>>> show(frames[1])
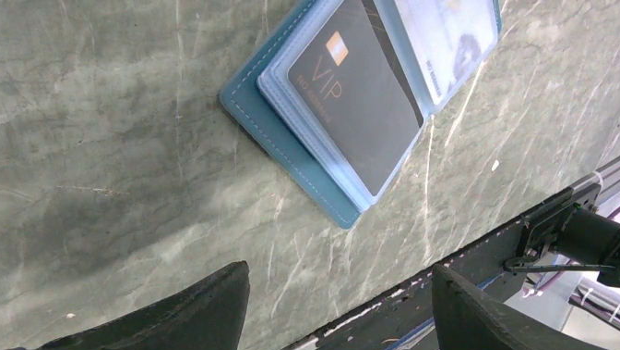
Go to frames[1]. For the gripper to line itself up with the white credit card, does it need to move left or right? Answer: Right
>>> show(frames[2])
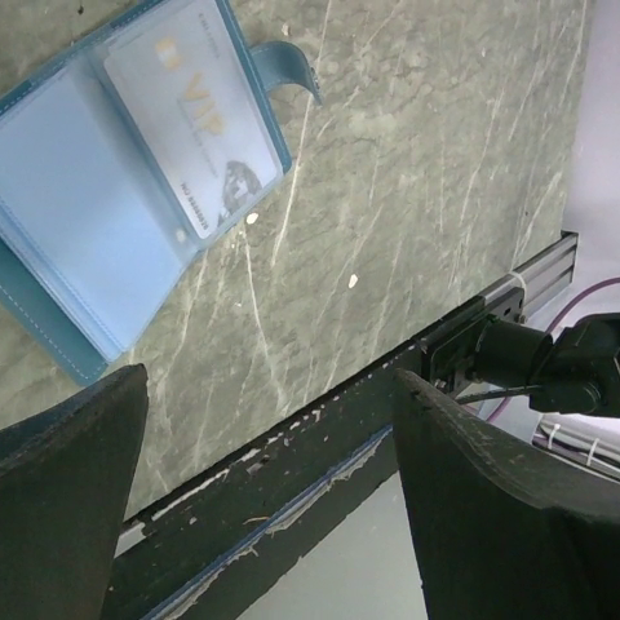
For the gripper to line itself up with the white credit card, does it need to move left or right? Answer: Left
